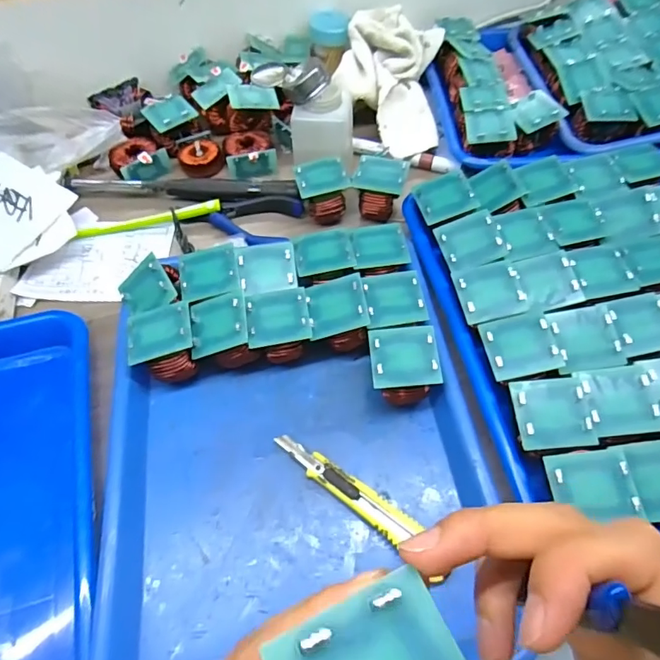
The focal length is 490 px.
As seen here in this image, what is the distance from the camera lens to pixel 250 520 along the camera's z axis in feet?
1.075

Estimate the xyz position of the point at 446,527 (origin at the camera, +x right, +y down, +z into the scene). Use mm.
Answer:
(31, 53, 131)

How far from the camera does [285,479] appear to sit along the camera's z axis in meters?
0.339

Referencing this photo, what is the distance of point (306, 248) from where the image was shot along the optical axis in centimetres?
39.8

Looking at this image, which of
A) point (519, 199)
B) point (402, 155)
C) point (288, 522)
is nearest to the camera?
point (288, 522)

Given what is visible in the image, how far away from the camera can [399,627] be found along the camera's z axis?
0.122 metres

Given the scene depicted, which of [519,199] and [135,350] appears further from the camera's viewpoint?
[519,199]

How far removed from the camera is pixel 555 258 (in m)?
0.375

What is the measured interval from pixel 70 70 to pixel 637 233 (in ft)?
1.909

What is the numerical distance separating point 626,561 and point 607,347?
0.856 ft

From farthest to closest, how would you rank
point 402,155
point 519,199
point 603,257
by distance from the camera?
point 402,155 > point 519,199 > point 603,257

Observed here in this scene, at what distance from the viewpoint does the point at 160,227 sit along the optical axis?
0.480 meters

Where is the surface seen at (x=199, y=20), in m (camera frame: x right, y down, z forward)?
(-0.143, -0.339, 0.532)

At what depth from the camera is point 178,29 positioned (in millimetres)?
533

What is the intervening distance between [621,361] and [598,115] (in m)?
0.276

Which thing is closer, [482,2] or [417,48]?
[417,48]

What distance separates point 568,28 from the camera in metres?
0.567

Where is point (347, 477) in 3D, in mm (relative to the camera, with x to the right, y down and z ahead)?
(12, 101, 331)

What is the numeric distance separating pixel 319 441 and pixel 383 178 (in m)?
0.243

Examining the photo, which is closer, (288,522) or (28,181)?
(288,522)

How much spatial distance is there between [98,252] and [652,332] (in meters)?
0.474

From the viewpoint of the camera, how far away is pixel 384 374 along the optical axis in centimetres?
33.4

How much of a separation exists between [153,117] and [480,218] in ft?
1.165
